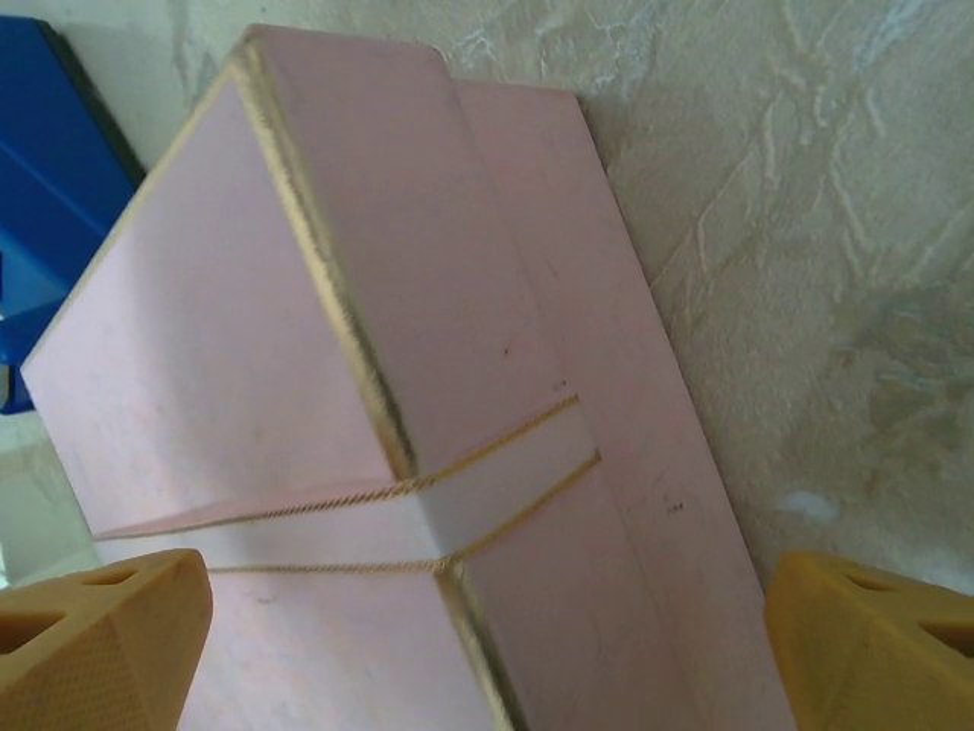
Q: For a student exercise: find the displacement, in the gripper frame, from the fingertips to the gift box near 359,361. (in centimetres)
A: left 1, up 4, back 1
